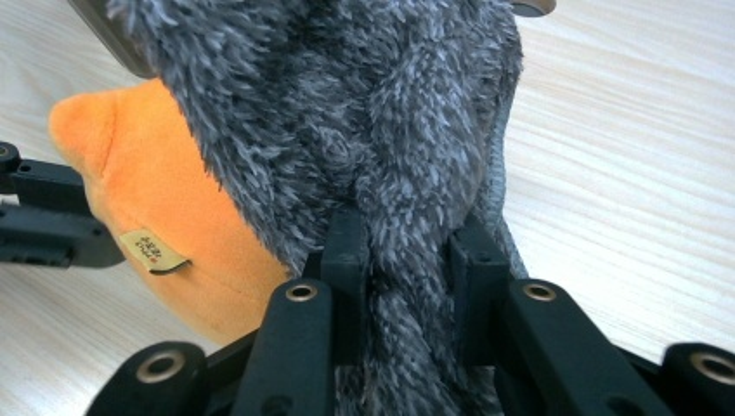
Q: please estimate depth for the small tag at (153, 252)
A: Close to 12.2 cm.
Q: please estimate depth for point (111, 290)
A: Close to 19.8 cm.
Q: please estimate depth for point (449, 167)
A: Close to 8.6 cm.
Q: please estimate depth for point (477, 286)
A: Close to 7.5 cm.
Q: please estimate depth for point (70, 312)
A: Close to 19.3 cm.
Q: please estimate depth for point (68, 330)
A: Close to 18.8 cm.
